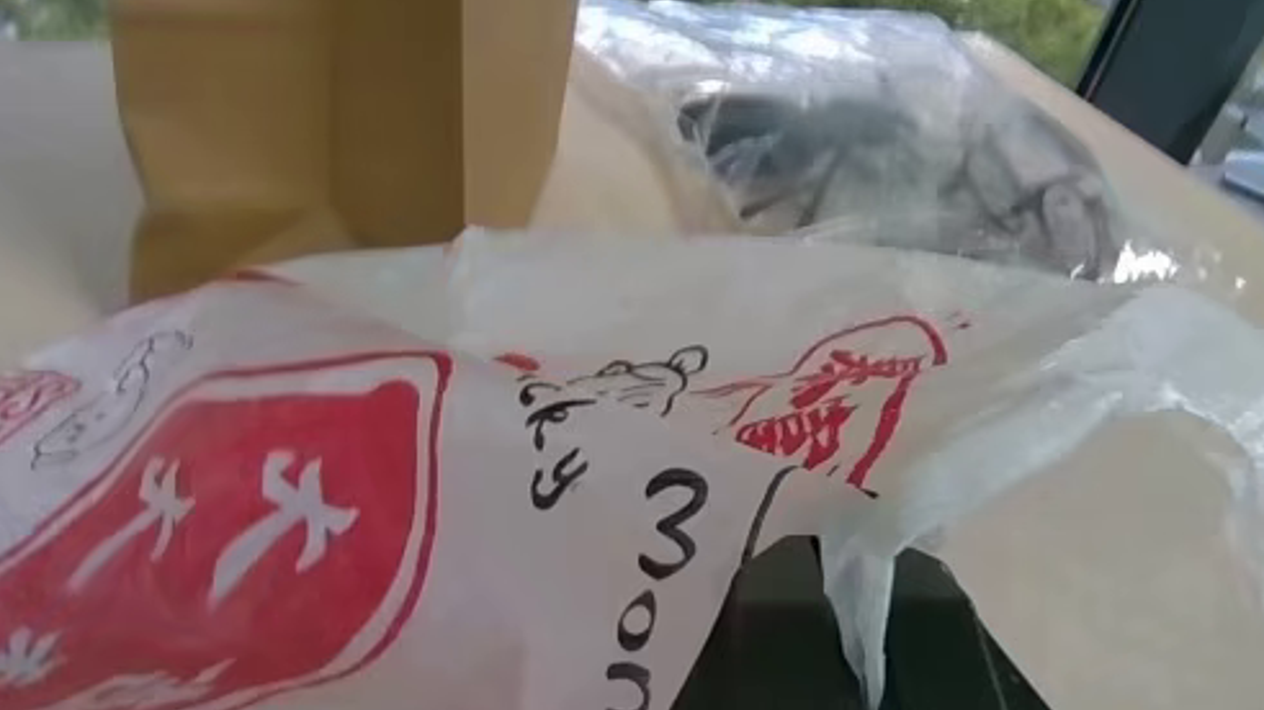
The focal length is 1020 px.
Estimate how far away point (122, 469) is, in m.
0.16
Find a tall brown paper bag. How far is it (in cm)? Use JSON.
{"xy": [346, 45], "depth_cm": 25.4}
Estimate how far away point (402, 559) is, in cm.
13.2
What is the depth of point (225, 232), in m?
0.29
